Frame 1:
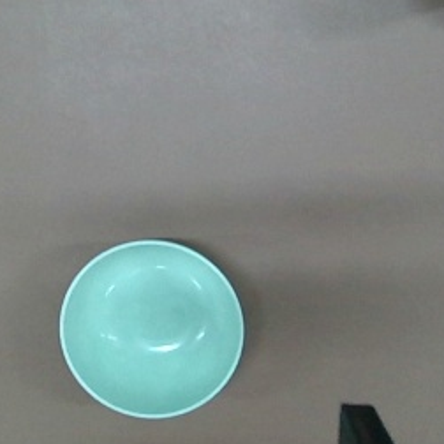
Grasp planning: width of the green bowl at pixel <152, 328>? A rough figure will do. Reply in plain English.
About 5 inches, judging by the image.

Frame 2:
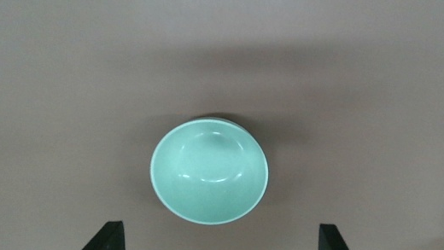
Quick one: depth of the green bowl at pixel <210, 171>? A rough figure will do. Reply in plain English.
Estimated at 17 inches.

